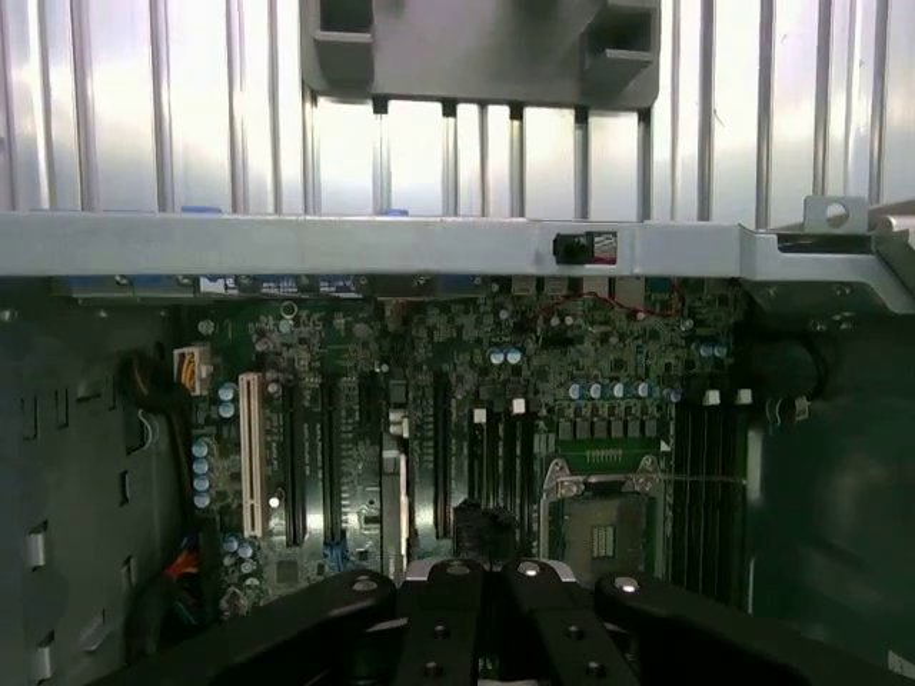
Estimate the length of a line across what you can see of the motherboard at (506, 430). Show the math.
Physical span ≈ 27.4 cm
Edge pixels: (193, 460), (677, 415)
Apparent span = √((677 − 193)² + (460 − 415)²) = 486 px
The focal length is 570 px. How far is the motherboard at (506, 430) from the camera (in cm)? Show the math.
Distance = focal length × physical span / apparent span = 570 × 27.4 / 486 = 32.1 cm
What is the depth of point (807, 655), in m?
0.078
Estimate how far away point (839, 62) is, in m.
0.357
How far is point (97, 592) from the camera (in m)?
0.219
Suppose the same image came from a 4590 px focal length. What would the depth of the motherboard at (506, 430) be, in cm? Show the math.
Distance = focal length × physical span / apparent span = 4590 × 27.4 / 486 = 258.8 cm
